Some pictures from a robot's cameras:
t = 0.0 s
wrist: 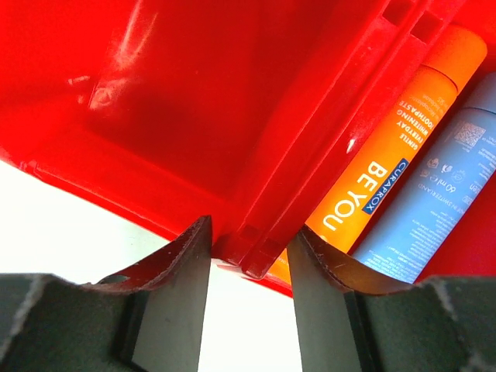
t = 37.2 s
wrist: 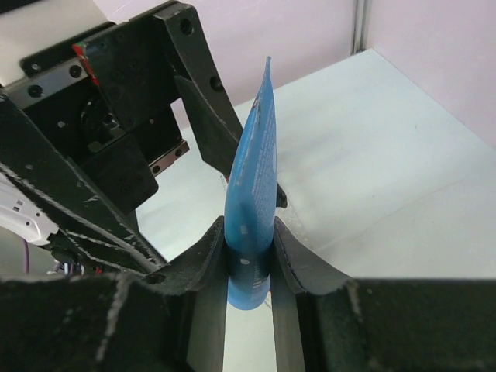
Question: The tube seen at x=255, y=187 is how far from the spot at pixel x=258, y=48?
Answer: Around 0.725 m.

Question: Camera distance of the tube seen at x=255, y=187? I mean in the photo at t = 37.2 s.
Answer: Around 0.089 m.

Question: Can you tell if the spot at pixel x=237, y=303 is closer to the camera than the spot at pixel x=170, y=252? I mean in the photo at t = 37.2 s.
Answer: Yes.

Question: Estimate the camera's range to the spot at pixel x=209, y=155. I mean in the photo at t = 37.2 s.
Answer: Around 0.203 m.

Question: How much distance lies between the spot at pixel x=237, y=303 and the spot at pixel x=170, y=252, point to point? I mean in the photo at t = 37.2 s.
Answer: Around 0.484 m.

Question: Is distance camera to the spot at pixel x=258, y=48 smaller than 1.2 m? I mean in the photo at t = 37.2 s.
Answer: Yes.

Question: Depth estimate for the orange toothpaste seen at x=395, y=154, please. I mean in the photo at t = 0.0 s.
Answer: Around 0.157 m.

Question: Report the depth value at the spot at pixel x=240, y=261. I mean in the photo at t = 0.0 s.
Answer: Around 0.124 m.

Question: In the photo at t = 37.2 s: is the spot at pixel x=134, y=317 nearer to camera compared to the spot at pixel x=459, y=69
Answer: Yes.

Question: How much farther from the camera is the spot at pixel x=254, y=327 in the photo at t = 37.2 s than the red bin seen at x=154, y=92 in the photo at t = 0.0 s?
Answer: 0.312 m.

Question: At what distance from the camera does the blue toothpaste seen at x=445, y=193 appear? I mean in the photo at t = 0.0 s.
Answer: Around 0.163 m.

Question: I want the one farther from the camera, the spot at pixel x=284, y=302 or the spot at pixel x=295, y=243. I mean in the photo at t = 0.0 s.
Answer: The spot at pixel x=284, y=302.

